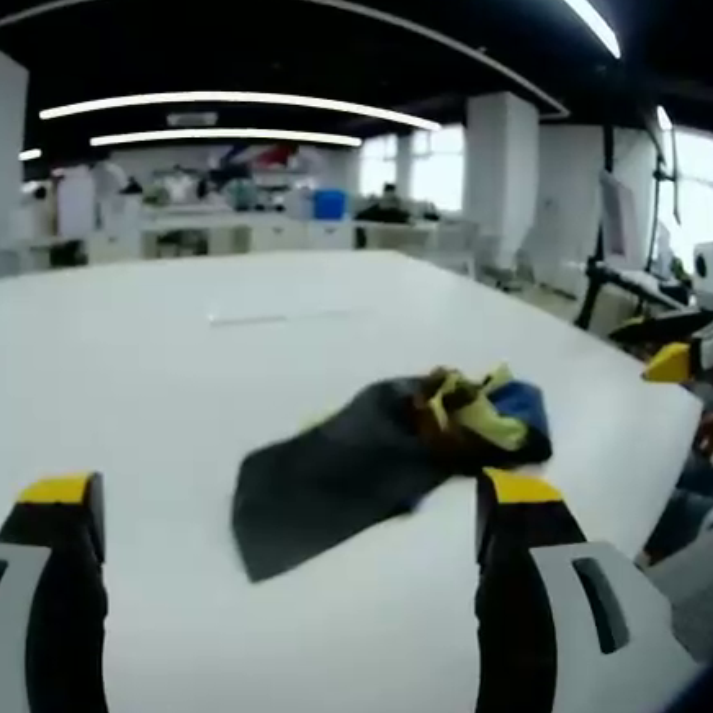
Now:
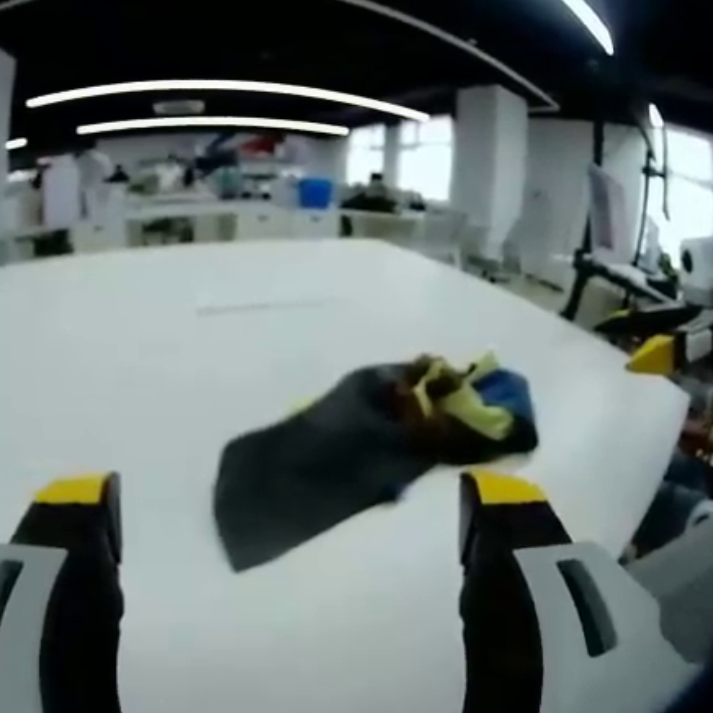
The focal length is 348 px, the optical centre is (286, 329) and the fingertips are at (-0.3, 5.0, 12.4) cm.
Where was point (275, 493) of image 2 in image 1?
[293, 505]
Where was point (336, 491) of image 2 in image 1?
[352, 504]
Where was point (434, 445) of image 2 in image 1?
[449, 457]
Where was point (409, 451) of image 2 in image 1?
[426, 463]
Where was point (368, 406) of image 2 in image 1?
[385, 420]
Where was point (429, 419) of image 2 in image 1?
[445, 432]
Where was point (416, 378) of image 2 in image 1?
[432, 391]
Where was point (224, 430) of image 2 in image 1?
[241, 444]
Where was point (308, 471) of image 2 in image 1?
[325, 484]
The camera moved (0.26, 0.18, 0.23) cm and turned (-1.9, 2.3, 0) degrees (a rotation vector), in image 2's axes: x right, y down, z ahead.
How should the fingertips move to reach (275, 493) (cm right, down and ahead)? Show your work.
In image 1: (293, 505)
Lens distortion: too large to triangulate
Depth ~ 21.8 cm
Right of the camera ~ -0.8 cm
Down from the camera ~ 11.2 cm
From the fingertips = (right, down, depth) - fingertips = (-0.8, 11.2, 21.8) - (-0.3, 5.0, 12.4) = (-0.5, 6.2, 9.4) cm
Is that point where the fingertips would close? no
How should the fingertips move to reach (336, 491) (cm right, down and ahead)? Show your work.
In image 1: (352, 504)
Lens distortion: too large to triangulate
Depth ~ 22.5 cm
Right of the camera ~ 3.5 cm
Down from the camera ~ 11.5 cm
From the fingertips = (right, down, depth) - fingertips = (3.5, 11.5, 22.5) - (-0.3, 5.0, 12.4) = (3.8, 6.5, 10.1) cm
Is that point where the fingertips would close? no
